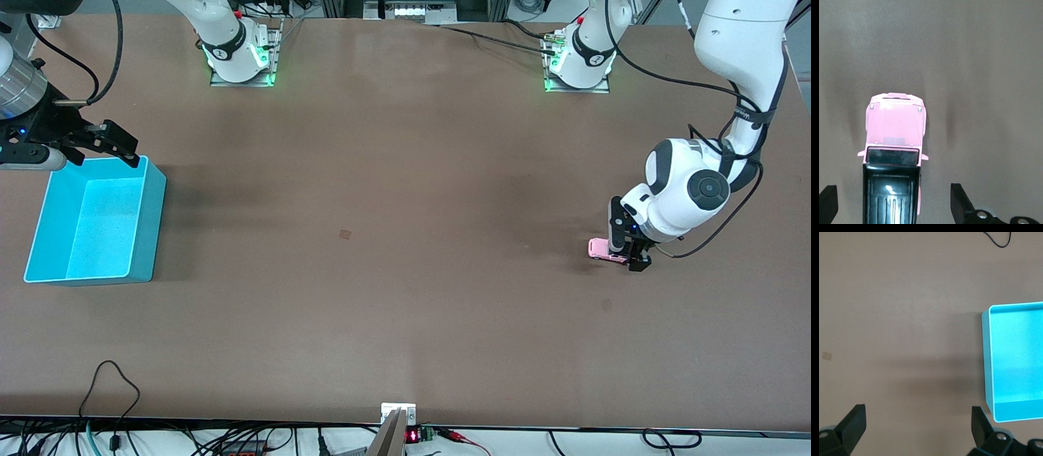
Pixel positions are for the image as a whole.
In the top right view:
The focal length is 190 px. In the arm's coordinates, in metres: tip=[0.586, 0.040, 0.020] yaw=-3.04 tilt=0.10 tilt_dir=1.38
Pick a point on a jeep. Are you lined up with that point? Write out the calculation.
Jeep: pixel (894, 164)
Spot straight below the gripper: (895, 188)
Gap right in the picture ≈ 0.003 m
Gap up in the picture ≈ 0.036 m
Picture right, in the arm's axes = (cos(yaw), sin(yaw)) = (cos(-3.04), sin(-3.04)) = (-0.995, -0.101)
Picture up, in the arm's axes = (-sin(yaw), cos(yaw)) = (0.101, -0.995)
Move = gap right · picture right + gap up · picture up = 0.003 · (-0.995, -0.101) + 0.036 · (0.101, -0.995) = (0.001, -0.036) m
Goal = tip + move = (0.586, 0.040) + (0.001, -0.036) = (0.587, 0.004) m
Distance to move = √(0.001² + (-0.036)²) = 0.036 m
Lined up (within 0.02 m)? 0.036 ≥ 0.02, so no
